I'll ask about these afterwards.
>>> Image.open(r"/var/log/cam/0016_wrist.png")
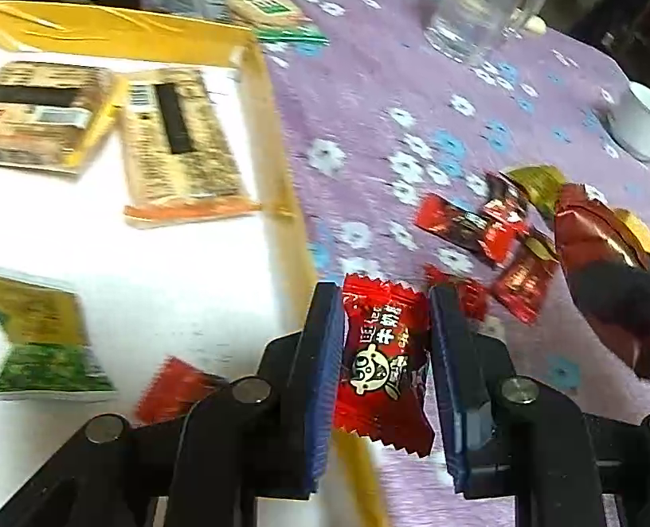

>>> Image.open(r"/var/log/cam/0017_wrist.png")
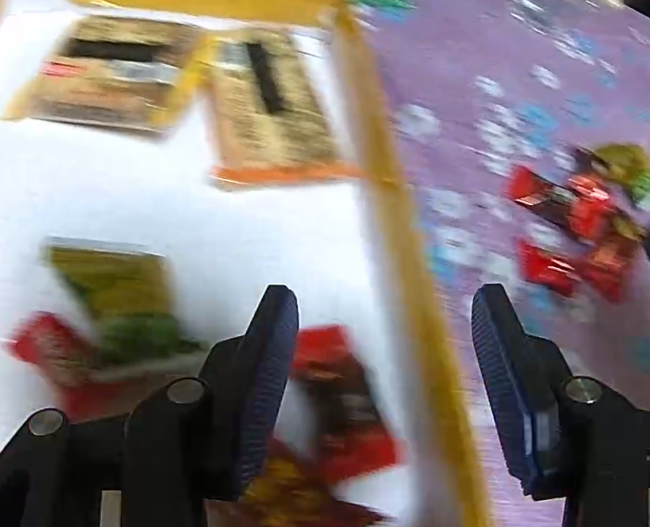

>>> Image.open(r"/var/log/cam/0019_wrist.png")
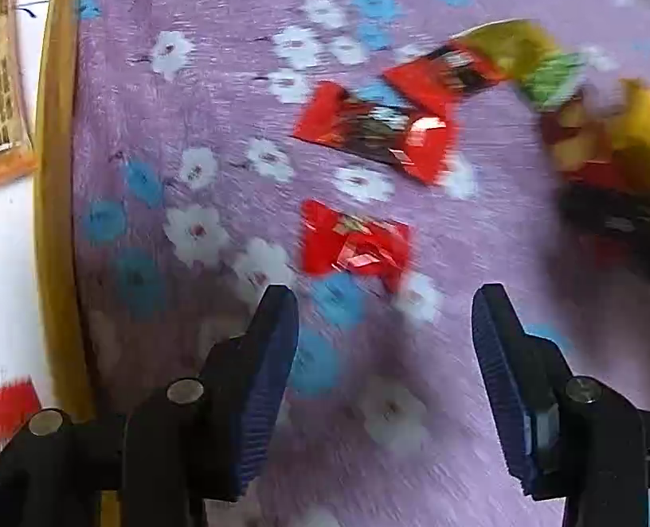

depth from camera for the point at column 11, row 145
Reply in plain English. Somewhere near 14.7cm.
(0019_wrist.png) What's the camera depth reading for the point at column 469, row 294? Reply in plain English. About 18.1cm.
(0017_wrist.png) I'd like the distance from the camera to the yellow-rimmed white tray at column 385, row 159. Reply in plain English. It's roughly 21.6cm from the lens.
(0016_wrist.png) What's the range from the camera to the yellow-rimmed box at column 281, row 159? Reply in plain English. The camera is 23.4cm from the yellow-rimmed box at column 281, row 159.
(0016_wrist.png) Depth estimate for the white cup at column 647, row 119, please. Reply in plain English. Around 43.7cm.
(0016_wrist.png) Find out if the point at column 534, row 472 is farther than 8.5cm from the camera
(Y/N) N.
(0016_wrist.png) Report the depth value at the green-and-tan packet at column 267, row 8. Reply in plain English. It's 38.8cm away.
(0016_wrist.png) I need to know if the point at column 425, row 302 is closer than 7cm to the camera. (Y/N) N.
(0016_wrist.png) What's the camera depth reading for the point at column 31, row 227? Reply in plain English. Estimated at 20.9cm.
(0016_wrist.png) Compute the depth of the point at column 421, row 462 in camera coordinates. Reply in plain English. About 20.2cm from the camera.
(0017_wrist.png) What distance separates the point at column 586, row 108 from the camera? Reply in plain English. Estimated at 37.0cm.
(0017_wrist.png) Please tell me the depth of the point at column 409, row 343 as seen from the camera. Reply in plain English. Its depth is about 19.6cm.
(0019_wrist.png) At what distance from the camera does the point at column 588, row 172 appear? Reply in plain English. The camera is 20.8cm from the point at column 588, row 172.
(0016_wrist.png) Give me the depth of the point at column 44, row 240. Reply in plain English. The point at column 44, row 240 sits about 20.8cm away.
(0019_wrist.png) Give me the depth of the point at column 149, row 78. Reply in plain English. 19.1cm.
